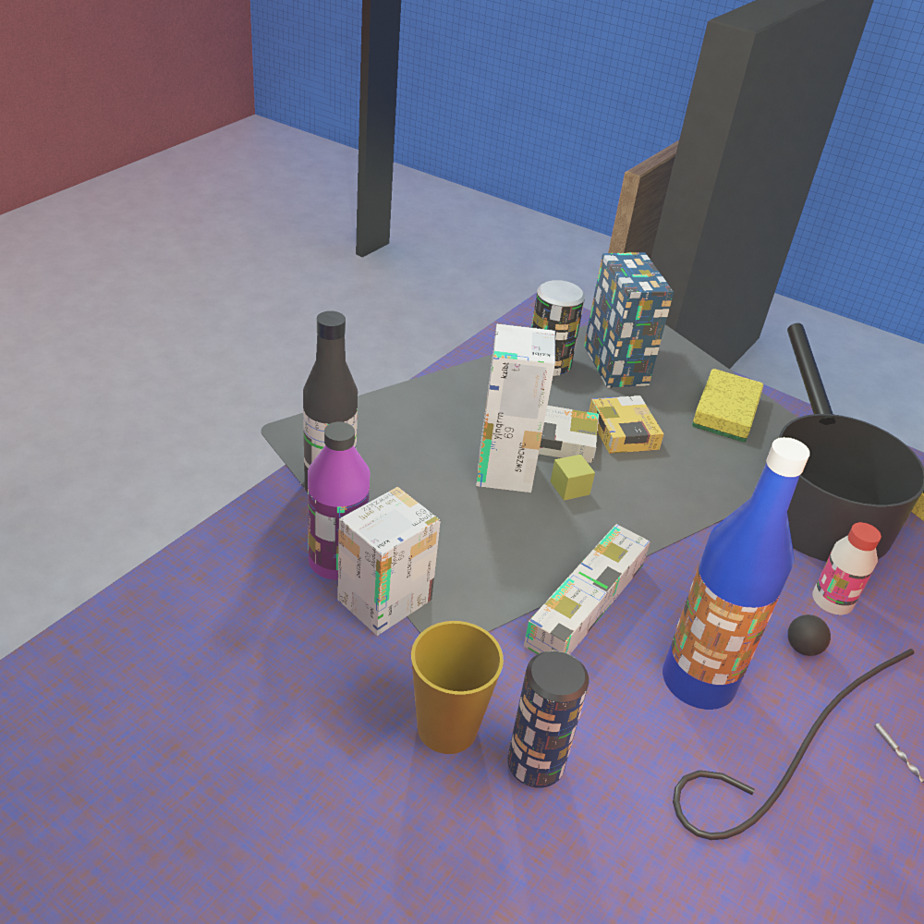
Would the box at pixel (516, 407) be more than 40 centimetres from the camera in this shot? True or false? true
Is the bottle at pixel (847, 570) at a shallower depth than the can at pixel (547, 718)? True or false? false
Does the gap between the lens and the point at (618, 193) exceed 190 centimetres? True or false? true
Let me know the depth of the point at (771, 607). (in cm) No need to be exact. 87
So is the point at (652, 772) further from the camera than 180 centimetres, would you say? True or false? false
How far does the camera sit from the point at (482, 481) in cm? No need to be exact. 117
